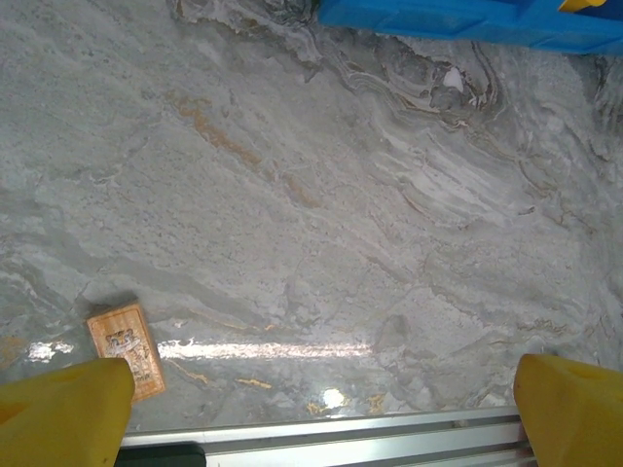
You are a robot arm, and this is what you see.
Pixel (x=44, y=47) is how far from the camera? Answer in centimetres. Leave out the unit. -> 21.0
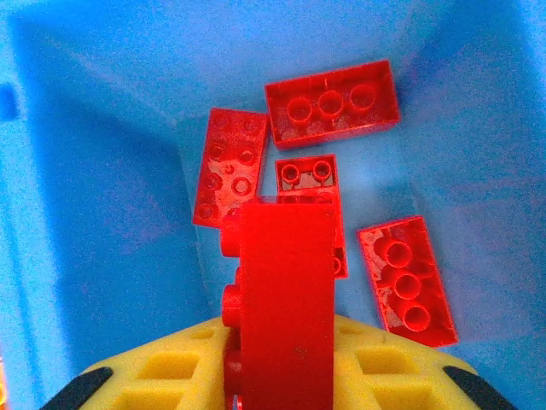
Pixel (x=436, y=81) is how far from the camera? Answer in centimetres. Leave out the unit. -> 12.8
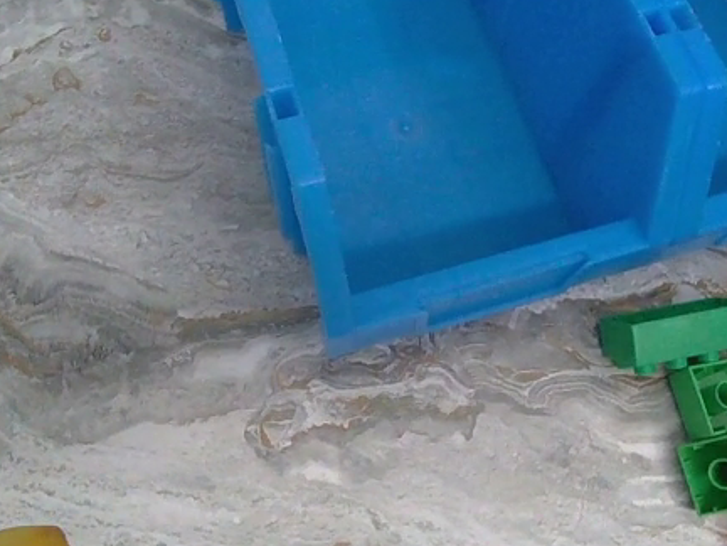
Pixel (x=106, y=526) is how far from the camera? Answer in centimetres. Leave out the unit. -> 27.5
